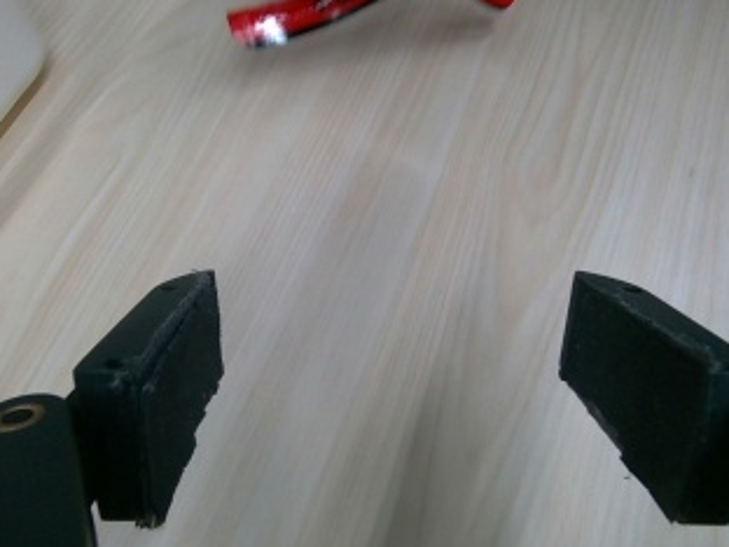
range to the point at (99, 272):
18.0 centimetres
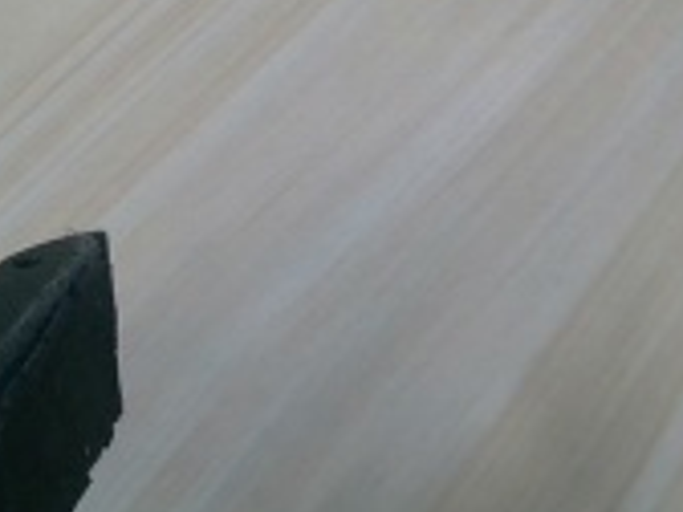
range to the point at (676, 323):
15.5 centimetres
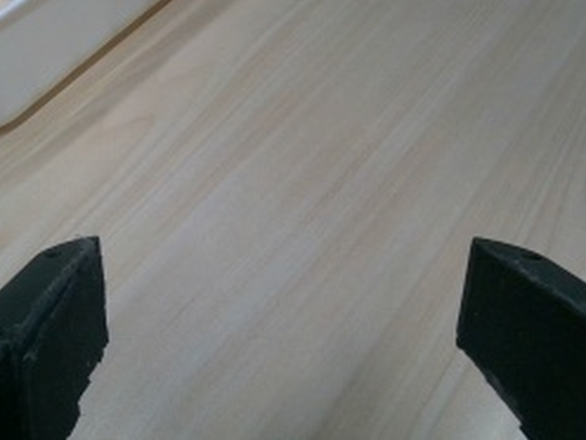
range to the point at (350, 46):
24.8 centimetres
